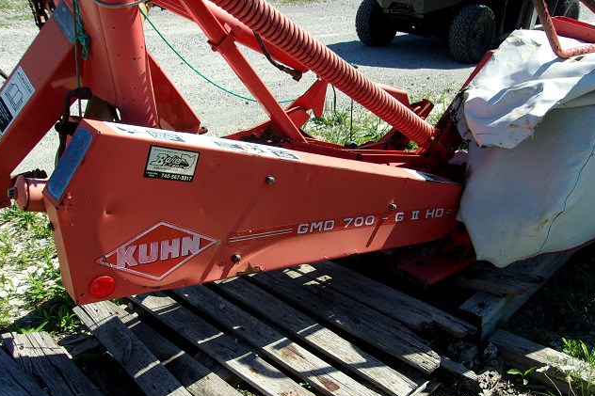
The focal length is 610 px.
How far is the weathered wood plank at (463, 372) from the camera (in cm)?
278.7
